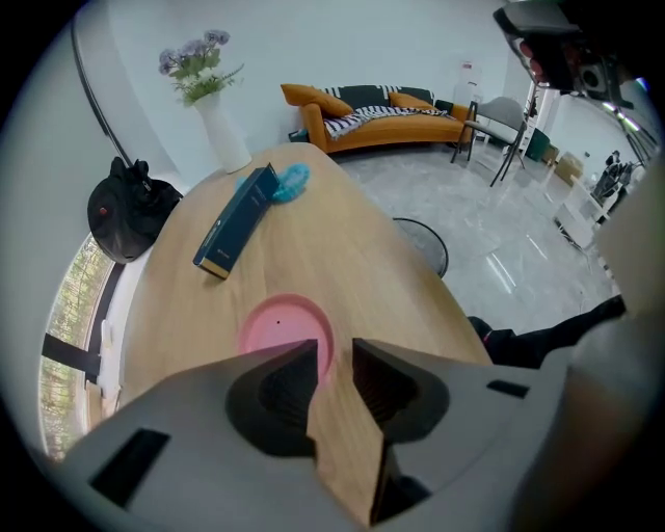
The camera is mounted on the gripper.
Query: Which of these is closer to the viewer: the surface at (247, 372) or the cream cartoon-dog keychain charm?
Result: Cream cartoon-dog keychain charm not visible
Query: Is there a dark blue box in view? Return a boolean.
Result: True
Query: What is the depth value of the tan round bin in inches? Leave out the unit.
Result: Not visible
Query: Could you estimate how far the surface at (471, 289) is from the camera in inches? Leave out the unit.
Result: 21.3
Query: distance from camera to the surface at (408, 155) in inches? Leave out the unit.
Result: 49.4
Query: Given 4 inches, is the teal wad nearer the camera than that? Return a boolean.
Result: False
